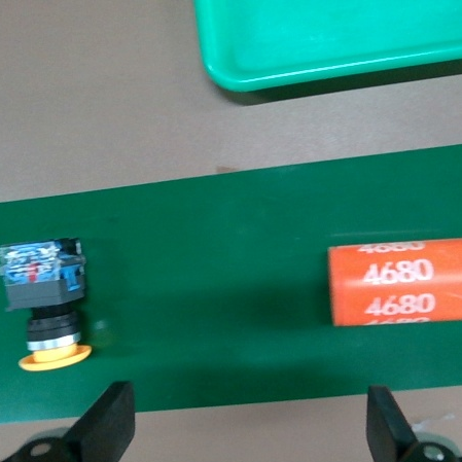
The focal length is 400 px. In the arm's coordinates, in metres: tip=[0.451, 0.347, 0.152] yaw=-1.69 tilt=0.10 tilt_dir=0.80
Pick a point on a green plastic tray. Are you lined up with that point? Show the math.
Green plastic tray: pixel (258, 43)
Going straight down, the gripper lands at: (273, 333)
Gap right in the picture ≈ -0.013 m
Gap up in the picture ≈ 0.211 m
Picture right, in the arm's axes = (cos(yaw), sin(yaw)) = (cos(-1.69), sin(-1.69)) = (-0.119, -0.993)
Picture up, in the arm's axes = (-sin(yaw), cos(yaw)) = (0.993, -0.119)
Move = gap right × picture right + gap up × picture up = -0.013 × (-0.119, -0.993) + 0.211 × (0.993, -0.119) = (0.211, -0.012) m
Target = tip + move = (0.451, 0.347) + (0.211, -0.012) = (0.662, 0.335) m
Distance to move = √(0.211² + (-0.012)²) = 0.211 m
Lined up (within 0.02 m)? 0.211 ≥ 0.02, so no
